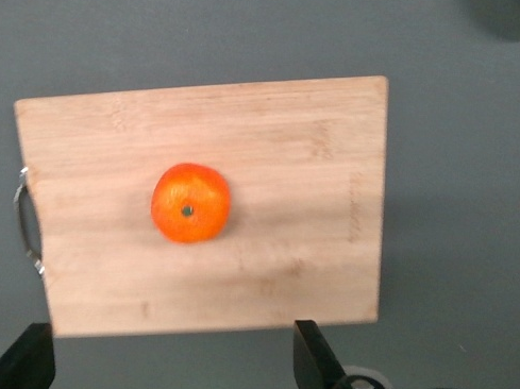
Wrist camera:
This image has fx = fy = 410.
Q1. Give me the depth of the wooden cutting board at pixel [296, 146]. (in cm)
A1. 37.2 cm, roughly.

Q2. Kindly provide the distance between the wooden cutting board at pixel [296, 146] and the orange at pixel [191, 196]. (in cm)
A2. Close to 11.1 cm.

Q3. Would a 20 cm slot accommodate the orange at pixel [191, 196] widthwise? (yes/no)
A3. Yes

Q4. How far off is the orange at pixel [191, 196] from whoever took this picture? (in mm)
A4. Close to 333 mm.

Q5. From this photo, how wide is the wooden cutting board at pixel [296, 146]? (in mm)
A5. Approximately 327 mm.

